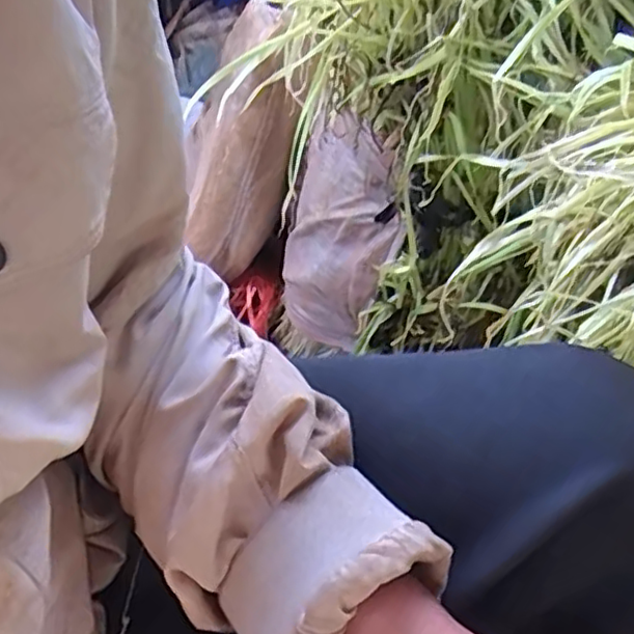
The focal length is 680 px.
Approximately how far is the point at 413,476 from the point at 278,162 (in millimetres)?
638

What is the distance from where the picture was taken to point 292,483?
0.29 meters

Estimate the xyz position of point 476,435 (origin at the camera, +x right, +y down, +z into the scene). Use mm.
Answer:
(76, 56, 322)

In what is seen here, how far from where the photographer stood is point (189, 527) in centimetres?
27.4

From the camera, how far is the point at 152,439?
31.1 centimetres

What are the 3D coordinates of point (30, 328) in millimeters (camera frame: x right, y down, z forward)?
(-102, 4, 243)

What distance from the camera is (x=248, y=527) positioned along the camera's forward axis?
0.29 meters

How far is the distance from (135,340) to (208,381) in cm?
4.0

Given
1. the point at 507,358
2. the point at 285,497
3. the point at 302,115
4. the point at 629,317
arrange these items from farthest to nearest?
the point at 302,115
the point at 629,317
the point at 507,358
the point at 285,497

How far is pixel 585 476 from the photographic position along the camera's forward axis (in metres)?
0.29

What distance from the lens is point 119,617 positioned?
1.074 ft

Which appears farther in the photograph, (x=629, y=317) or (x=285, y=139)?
(x=285, y=139)

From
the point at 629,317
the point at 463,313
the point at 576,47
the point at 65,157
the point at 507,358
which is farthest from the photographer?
the point at 463,313

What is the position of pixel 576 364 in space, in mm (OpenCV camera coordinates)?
(129, 24, 337)

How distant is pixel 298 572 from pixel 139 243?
0.526ft

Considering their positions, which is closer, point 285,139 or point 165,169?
point 165,169

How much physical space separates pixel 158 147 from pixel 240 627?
20.9 centimetres

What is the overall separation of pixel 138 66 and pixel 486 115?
1.448 ft

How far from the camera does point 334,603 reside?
255 mm

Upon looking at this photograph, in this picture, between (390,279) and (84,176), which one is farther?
(390,279)

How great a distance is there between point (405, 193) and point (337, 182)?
0.12 m

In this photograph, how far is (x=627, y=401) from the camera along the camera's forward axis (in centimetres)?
32.4

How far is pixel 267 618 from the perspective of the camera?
0.27 meters
